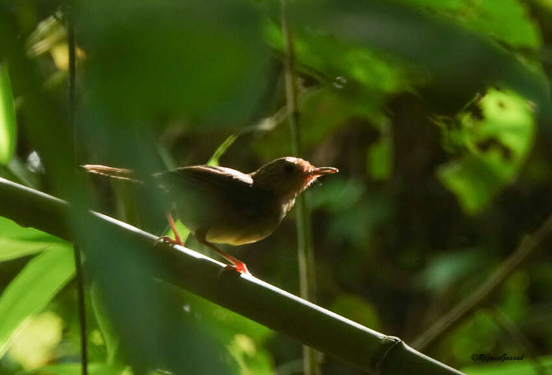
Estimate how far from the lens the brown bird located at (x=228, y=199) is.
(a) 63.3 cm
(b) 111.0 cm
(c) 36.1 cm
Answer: (a) 63.3 cm
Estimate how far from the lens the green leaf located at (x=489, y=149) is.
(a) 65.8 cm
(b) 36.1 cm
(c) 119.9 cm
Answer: (a) 65.8 cm
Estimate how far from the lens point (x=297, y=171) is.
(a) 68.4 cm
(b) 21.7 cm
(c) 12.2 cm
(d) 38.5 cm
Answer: (a) 68.4 cm
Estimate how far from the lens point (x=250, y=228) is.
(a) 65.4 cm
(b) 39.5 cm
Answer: (a) 65.4 cm
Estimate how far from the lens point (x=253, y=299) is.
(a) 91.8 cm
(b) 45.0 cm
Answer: (b) 45.0 cm
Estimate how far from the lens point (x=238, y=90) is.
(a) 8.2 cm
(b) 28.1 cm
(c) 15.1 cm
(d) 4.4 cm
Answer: (b) 28.1 cm
